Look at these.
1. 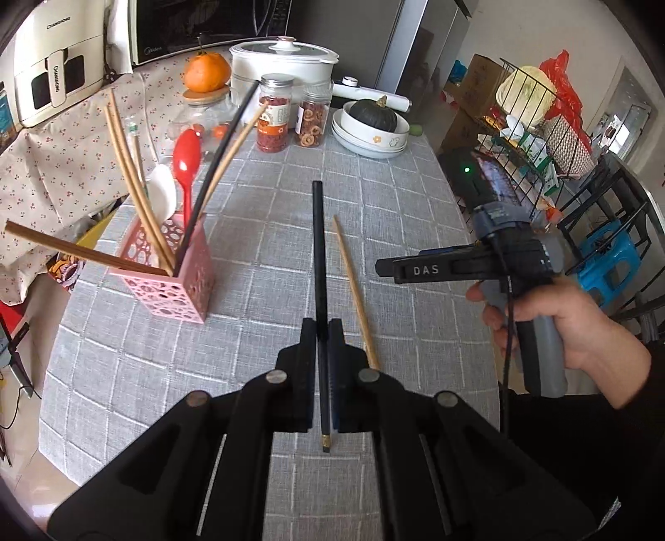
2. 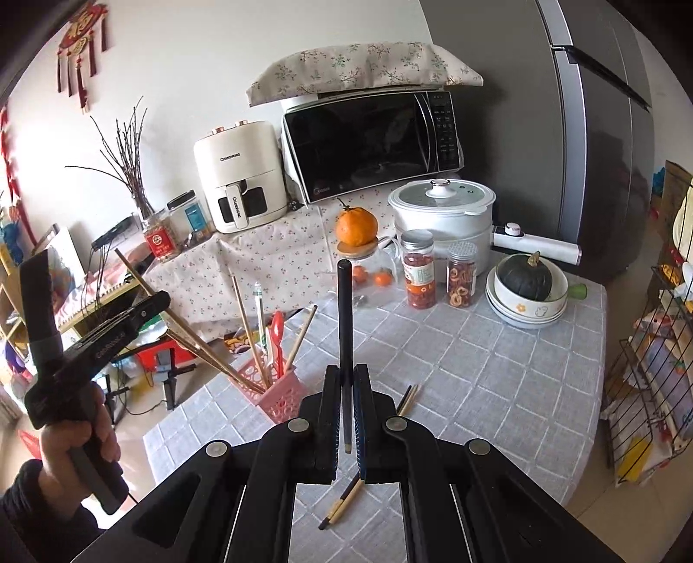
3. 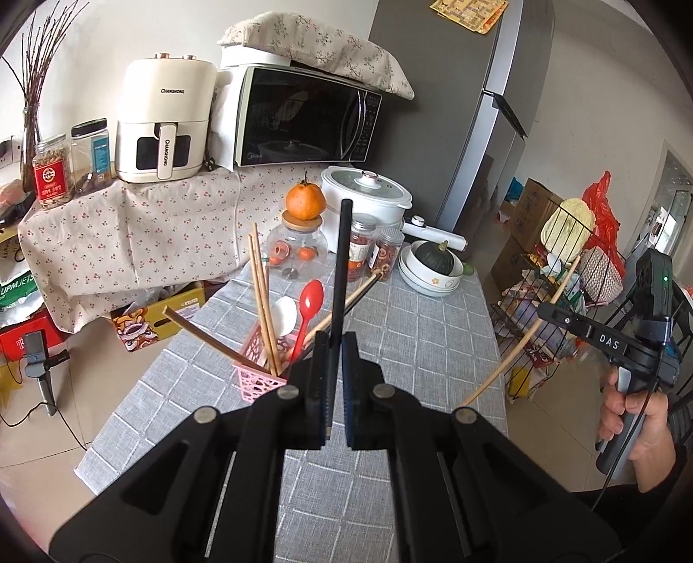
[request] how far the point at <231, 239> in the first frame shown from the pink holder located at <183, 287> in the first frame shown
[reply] In the real scene, the point at <231, 239> in the first frame shown and the pink holder located at <183, 287> in the first frame shown are separated by 146 mm, point to point.
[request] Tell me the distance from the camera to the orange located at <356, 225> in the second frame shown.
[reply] Relative to the camera, the orange located at <356, 225> in the second frame shown sits at a depth of 469 mm.
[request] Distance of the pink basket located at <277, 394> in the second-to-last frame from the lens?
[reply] The estimated depth of the pink basket located at <277, 394> in the second-to-last frame from the camera is 330 mm.
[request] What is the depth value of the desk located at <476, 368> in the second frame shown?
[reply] The desk located at <476, 368> in the second frame shown has a depth from the camera of 384 mm.
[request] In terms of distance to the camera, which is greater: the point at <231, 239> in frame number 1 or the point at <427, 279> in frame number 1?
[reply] Seen from the camera, of the point at <231, 239> in frame number 1 and the point at <427, 279> in frame number 1 the further one is the point at <231, 239> in frame number 1.
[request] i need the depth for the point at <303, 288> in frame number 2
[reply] The range from the camera to the point at <303, 288> in frame number 2 is 776 mm.
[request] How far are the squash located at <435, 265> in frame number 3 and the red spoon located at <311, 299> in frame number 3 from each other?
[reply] The squash located at <435, 265> in frame number 3 and the red spoon located at <311, 299> in frame number 3 sit about 385 mm from each other.
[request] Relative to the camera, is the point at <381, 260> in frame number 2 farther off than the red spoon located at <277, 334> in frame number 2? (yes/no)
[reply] yes
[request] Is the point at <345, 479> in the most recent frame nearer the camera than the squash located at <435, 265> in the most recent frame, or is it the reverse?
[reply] In the comparison between the point at <345, 479> in the most recent frame and the squash located at <435, 265> in the most recent frame, the closer to the camera is the point at <345, 479> in the most recent frame.
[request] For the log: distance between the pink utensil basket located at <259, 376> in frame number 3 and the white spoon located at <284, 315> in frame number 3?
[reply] The distance from the pink utensil basket located at <259, 376> in frame number 3 to the white spoon located at <284, 315> in frame number 3 is 80 mm.
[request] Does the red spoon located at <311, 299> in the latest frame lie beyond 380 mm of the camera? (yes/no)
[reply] no
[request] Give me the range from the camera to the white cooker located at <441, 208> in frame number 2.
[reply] The camera sees the white cooker located at <441, 208> in frame number 2 at a depth of 446 mm.
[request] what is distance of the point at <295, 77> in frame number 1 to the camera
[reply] The scene depth at the point at <295, 77> in frame number 1 is 386 mm.
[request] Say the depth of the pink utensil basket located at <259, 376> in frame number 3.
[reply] The distance from the camera to the pink utensil basket located at <259, 376> in frame number 3 is 272 mm.
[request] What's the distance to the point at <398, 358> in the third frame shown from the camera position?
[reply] Along the camera's viewing axis, the point at <398, 358> in the third frame shown is 459 mm out.
